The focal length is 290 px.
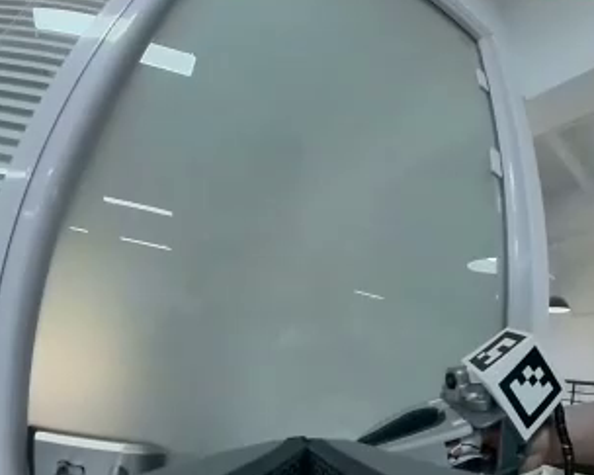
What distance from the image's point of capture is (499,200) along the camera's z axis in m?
0.673

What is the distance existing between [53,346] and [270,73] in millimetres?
503

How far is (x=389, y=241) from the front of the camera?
49.4cm

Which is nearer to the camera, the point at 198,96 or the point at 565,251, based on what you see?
the point at 198,96

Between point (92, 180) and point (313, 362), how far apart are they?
37.9 centimetres

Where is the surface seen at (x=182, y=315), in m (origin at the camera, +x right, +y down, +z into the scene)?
(-0.142, 0.093, 0.342)

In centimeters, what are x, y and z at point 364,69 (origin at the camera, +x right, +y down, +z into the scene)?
(13.3, -34.8, 57.6)

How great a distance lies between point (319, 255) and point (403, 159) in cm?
27.6

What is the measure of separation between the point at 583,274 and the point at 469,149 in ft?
18.583

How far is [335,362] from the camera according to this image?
15.81 inches

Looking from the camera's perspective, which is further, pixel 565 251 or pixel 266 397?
pixel 565 251

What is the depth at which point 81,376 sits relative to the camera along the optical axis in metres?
0.275

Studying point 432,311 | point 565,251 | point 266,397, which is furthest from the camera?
point 565,251

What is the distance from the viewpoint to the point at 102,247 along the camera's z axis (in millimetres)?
324

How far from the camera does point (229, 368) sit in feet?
1.133

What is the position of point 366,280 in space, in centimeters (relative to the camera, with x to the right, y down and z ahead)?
(11.0, 6.7, 45.7)

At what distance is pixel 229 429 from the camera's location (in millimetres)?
323

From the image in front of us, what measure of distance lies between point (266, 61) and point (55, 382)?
1.824 ft

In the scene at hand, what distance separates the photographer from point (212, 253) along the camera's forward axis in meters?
0.374

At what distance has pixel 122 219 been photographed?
34.1cm

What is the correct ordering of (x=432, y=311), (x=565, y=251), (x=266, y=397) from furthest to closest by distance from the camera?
(x=565, y=251) > (x=432, y=311) > (x=266, y=397)

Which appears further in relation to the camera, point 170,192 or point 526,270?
point 526,270

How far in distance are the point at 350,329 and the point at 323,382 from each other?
0.090 meters
